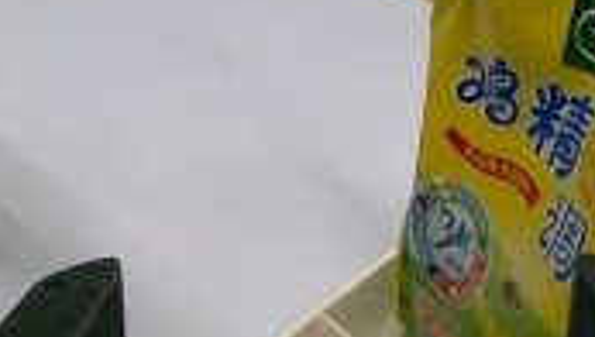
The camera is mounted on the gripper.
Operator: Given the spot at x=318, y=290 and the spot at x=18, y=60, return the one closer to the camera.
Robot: the spot at x=318, y=290
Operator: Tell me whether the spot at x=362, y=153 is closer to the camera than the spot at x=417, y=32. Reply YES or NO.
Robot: YES
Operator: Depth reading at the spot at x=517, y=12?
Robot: approx. 18.1 cm
